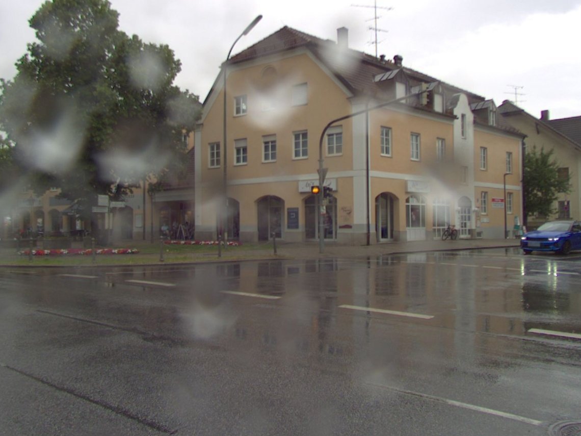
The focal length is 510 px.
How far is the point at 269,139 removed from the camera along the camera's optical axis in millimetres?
31191

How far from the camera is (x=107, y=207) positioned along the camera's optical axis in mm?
25020

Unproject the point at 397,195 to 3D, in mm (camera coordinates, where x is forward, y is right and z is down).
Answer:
(29973, 6150, -1261)

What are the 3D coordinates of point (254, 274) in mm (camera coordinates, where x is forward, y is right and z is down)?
(31743, -2262, 3390)

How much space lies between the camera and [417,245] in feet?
98.3

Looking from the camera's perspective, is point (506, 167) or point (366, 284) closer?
point (366, 284)

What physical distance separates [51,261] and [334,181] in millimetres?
15253

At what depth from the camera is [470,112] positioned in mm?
36319

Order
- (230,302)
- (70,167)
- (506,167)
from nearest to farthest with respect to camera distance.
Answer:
(70,167)
(230,302)
(506,167)

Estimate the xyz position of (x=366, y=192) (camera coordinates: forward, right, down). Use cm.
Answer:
(2789, 406, -136)

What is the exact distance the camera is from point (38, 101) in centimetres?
2445

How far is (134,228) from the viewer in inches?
1494

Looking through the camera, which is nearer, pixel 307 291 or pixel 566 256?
pixel 566 256

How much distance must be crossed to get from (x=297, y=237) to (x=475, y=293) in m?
14.4

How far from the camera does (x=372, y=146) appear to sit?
1116 inches

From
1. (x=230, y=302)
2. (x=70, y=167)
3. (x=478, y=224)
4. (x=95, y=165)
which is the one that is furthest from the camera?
(x=478, y=224)

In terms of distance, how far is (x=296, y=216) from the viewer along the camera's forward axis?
30019 mm

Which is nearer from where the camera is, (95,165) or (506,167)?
(95,165)

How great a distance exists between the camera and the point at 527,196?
43620mm

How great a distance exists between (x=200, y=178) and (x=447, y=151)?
54.0 feet

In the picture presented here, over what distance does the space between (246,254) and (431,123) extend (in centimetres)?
1648

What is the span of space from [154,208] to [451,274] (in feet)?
70.8

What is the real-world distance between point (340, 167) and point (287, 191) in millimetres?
3702
